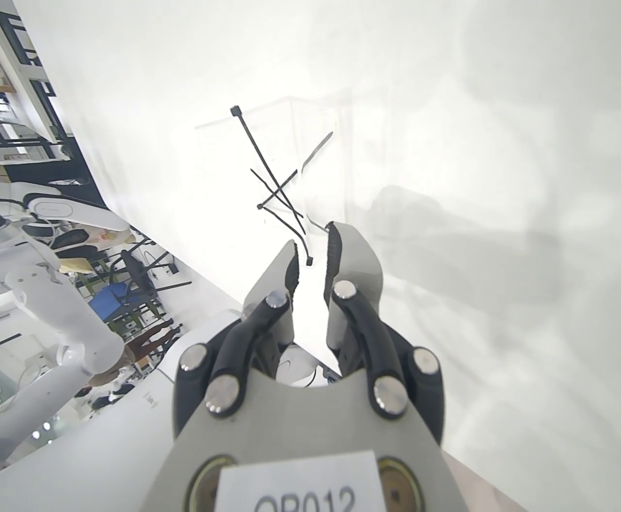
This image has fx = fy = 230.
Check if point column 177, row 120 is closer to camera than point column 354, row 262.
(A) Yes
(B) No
(B)
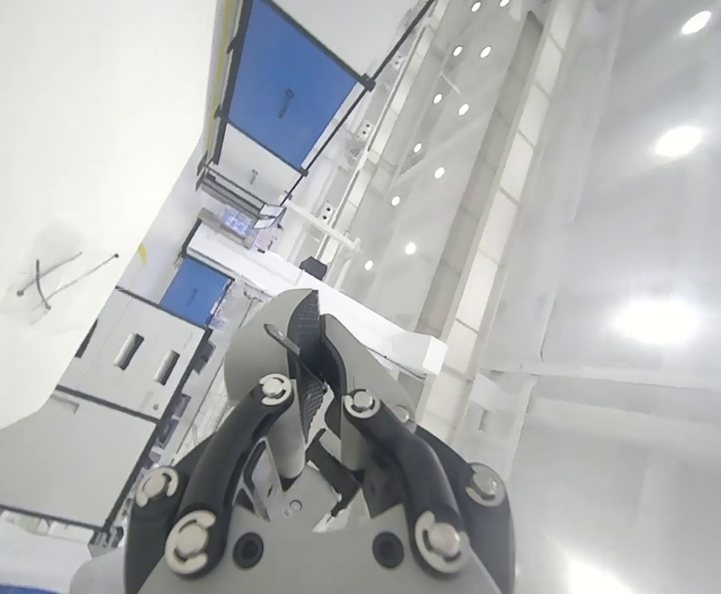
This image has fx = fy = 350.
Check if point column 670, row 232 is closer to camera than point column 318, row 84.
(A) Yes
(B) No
(B)
